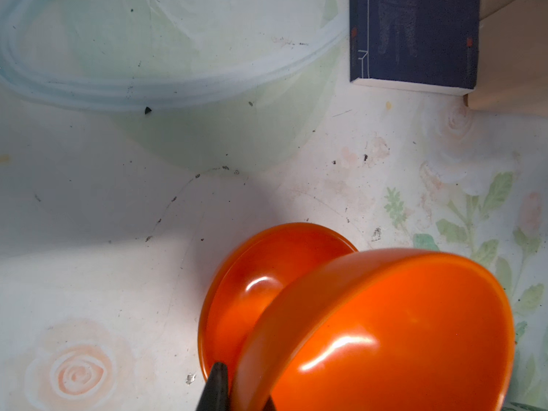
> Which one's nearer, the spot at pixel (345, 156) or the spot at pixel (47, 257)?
spot at pixel (47, 257)
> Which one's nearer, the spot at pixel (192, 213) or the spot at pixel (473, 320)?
spot at pixel (473, 320)
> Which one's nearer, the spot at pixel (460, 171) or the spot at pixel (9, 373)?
spot at pixel (9, 373)
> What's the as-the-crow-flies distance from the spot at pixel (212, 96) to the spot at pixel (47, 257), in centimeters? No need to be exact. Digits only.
14
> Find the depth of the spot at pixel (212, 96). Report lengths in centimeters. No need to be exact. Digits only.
17
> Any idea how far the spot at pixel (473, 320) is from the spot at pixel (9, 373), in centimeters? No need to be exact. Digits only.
24
